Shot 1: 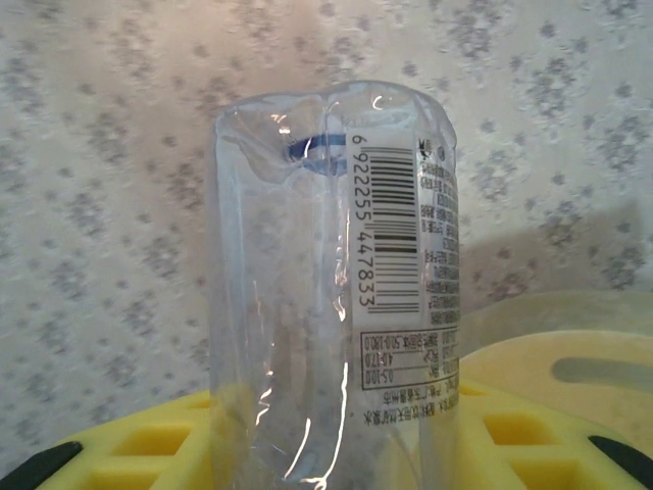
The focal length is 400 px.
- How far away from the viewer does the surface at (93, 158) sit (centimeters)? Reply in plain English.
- Estimated at 39.0 cm.
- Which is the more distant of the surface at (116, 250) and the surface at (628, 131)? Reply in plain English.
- The farther one is the surface at (116, 250).
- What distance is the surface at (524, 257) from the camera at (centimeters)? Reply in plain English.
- About 40.6 cm from the camera.
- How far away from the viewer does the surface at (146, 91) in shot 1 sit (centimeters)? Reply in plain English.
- Looks like 36.4 cm.
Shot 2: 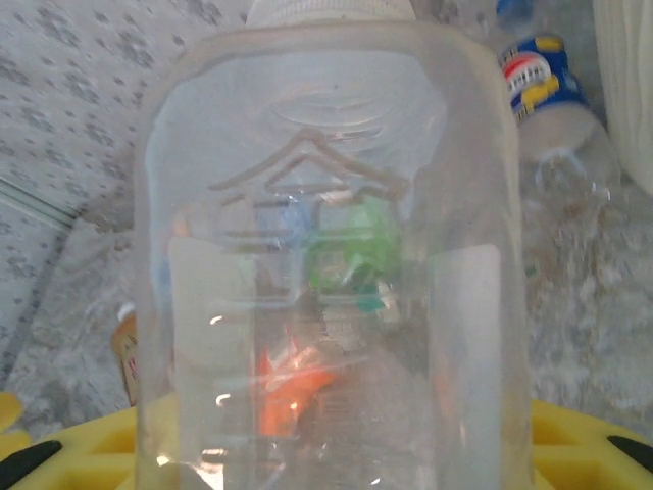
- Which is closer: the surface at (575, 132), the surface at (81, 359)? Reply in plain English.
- The closer one is the surface at (575, 132).
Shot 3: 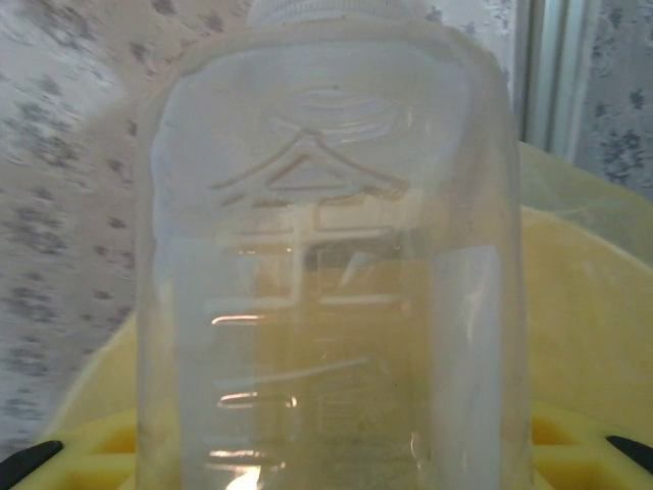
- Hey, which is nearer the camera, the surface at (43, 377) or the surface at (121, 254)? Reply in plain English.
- The closer one is the surface at (121, 254).
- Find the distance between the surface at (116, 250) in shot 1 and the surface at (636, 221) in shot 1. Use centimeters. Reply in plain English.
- I'd say 53.1 cm.
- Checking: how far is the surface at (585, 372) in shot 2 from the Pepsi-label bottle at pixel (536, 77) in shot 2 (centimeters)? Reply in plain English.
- It comes to 20.5 cm.
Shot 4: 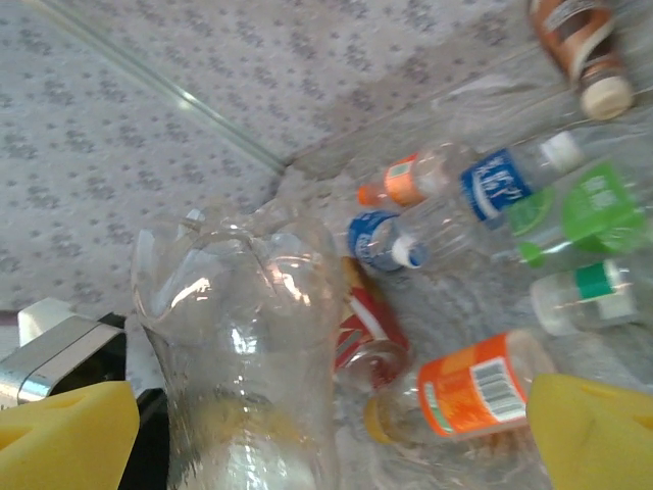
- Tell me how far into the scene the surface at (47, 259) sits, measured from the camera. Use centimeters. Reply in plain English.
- About 65.4 cm.
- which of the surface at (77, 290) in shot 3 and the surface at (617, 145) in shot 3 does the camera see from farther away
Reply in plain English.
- That's the surface at (77, 290) in shot 3.
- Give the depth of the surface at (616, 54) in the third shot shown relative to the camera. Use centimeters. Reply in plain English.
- It's roughly 27.0 cm from the lens.
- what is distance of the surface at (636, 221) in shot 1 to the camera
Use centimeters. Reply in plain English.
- Maybe 38.5 cm.
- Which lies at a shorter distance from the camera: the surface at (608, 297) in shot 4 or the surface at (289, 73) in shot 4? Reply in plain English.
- The surface at (608, 297) in shot 4 sits closer.
